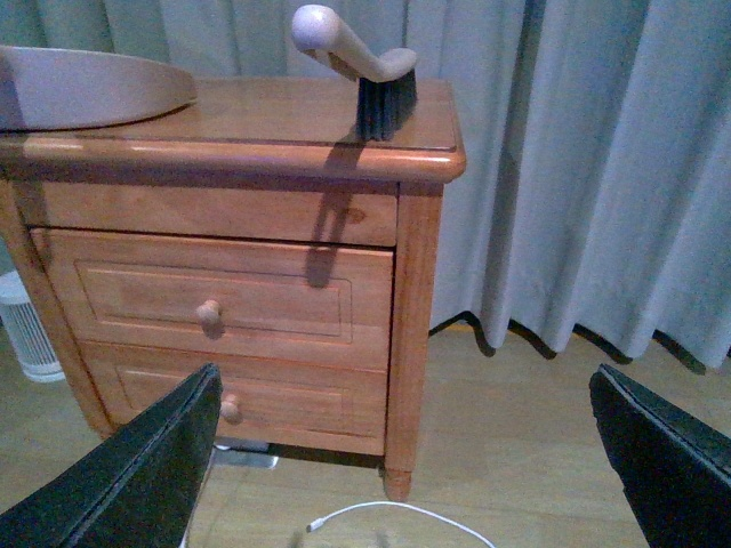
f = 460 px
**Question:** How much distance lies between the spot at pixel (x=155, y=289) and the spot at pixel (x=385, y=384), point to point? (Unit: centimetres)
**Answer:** A straight line from the spot at pixel (x=155, y=289) to the spot at pixel (x=385, y=384) would be 26.9 cm long.

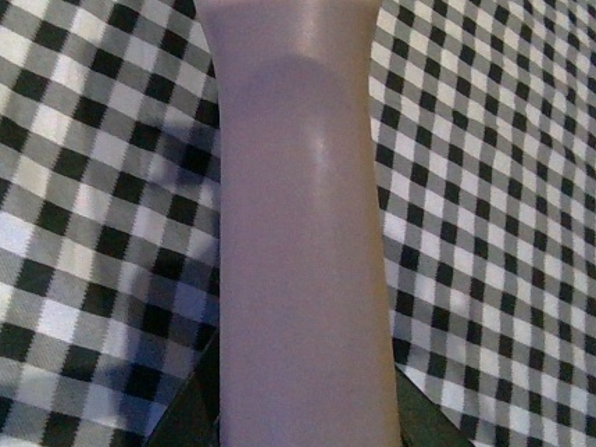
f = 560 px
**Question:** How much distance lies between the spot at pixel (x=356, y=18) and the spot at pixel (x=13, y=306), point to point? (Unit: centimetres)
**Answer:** A straight line from the spot at pixel (x=356, y=18) to the spot at pixel (x=13, y=306) would be 13.6 cm long.

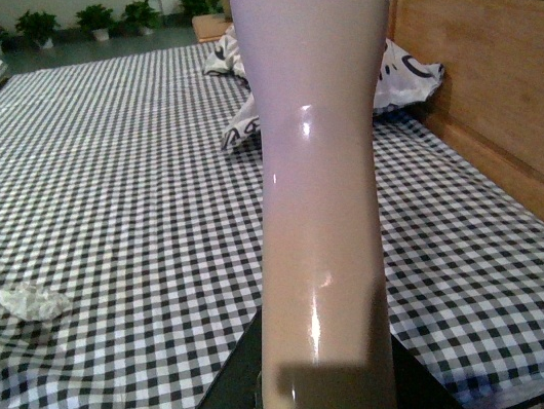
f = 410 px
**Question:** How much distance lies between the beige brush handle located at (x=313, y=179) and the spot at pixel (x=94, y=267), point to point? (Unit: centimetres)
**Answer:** A straight line from the beige brush handle located at (x=313, y=179) to the spot at pixel (x=94, y=267) would be 56.0 cm long.

